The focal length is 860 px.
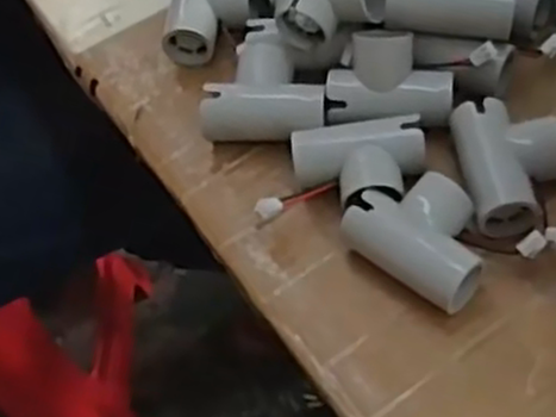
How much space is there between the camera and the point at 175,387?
4.424 ft

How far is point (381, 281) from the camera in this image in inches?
18.14

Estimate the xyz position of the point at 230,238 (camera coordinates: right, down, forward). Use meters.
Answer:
(-0.027, 0.018, 0.495)

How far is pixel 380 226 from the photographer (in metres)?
0.446

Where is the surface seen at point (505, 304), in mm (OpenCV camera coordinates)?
(119, 50, 440)

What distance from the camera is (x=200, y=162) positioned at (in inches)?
21.07

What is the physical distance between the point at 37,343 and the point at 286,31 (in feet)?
1.950

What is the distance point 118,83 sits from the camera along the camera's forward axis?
1.909 ft

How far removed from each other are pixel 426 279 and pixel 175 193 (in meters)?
0.171

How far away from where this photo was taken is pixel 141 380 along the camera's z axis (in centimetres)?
136.2

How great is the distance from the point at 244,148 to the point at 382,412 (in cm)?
19.2

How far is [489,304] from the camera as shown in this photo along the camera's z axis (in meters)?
0.442

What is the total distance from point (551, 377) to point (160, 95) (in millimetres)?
306

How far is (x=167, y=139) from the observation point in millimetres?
548

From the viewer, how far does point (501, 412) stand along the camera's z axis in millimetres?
407

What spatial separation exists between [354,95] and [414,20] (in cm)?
5.6

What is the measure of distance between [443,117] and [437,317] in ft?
0.396

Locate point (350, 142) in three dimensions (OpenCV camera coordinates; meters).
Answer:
(0.041, -0.037, 0.477)
